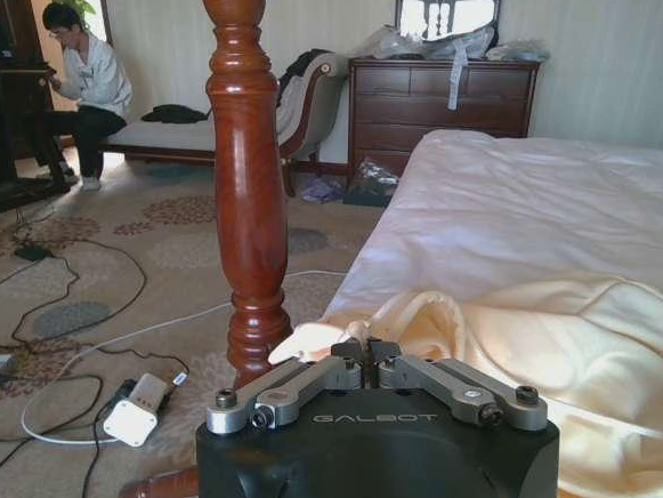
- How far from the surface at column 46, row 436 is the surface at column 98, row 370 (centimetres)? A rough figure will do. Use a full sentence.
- The surface at column 98, row 370 and the surface at column 46, row 436 sit about 25 centimetres from each other.
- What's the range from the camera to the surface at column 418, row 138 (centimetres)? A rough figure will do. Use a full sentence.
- The surface at column 418, row 138 has a depth from the camera of 298 centimetres.
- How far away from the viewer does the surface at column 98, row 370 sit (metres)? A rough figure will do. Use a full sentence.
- Along the camera's viewing axis, the surface at column 98, row 370 is 1.33 metres out.
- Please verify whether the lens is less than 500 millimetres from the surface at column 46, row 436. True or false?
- False
